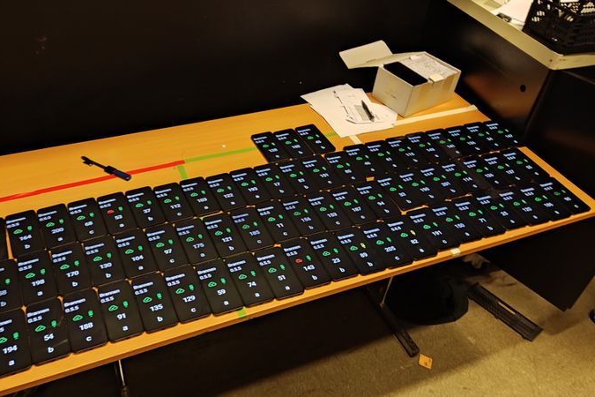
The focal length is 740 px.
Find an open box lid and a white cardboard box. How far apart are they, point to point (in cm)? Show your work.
Open box lid: pixel (371, 56), depth ≈ 221.1 cm
White cardboard box: pixel (399, 86), depth ≈ 209.2 cm
Difference across the image ≈ 12.6 cm
Depth difference = 221.1 − 209.2 = 11.9 cm
Total distance = √(difference across the image² + depth difference²) = √(12.6² + 11.9²) = 17.3 cm
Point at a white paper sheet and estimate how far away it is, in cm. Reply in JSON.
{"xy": [350, 110], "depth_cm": 214.2}
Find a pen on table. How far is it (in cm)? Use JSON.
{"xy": [107, 168], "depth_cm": 187.9}
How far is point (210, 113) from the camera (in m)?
2.120
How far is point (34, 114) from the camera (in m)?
1.900
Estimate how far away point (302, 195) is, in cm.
184.6
